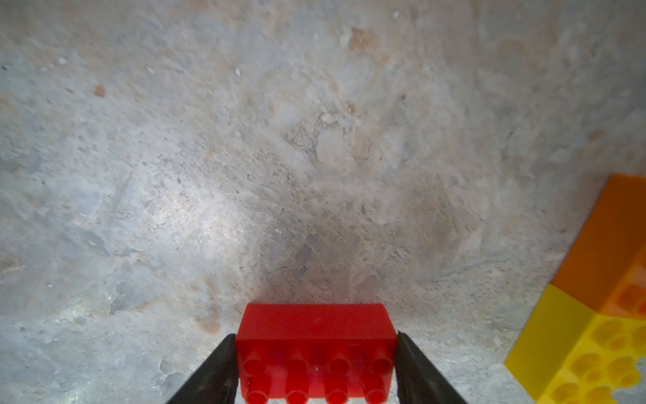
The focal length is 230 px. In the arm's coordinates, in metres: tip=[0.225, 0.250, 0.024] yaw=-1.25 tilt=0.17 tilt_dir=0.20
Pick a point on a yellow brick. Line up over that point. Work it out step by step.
Yellow brick: pixel (559, 349)
Spot straight below the gripper: (315, 341)
Error right in the picture ~ 0.104 m
Error up in the picture ~ -0.002 m
Picture right, in the arm's axes = (cos(yaw), sin(yaw)) = (cos(-1.25), sin(-1.25)) = (0.315, -0.949)
Picture up, in the arm's axes = (-sin(yaw), cos(yaw)) = (0.949, 0.315)
Move = error right * picture right + error up * picture up = 0.104 * (0.315, -0.949) + (-0.002) * (0.949, 0.315) = (0.031, -0.099) m
Goal = tip + move = (0.225, 0.250) + (0.031, -0.099) = (0.256, 0.151) m
Length of the move = sqrt(0.031**2 + (-0.099)**2) = 0.104 m
Lined up already (within 0.02 m)? 0.104 >= 0.02, so no
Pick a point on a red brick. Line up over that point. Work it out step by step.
Red brick: pixel (315, 323)
Spot straight below the gripper: (315, 341)
Error right in the picture ~ 0.000 m
Error up in the picture ~ 0.010 m
Picture right, in the arm's axes = (cos(yaw), sin(yaw)) = (cos(-1.25), sin(-1.25)) = (0.315, -0.949)
Picture up, in the arm's axes = (-sin(yaw), cos(yaw)) = (0.949, 0.315)
Move = error right * picture right + error up * picture up = 0.000 * (0.315, -0.949) + 0.010 * (0.949, 0.315) = (0.009, 0.003) m
Goal = tip + move = (0.225, 0.250) + (0.009, 0.003) = (0.234, 0.253) m
Length of the move = sqrt(0.009**2 + 0.003**2) = 0.009 m
Lined up already (within 0.02 m)? 0.009 < 0.02, so yes
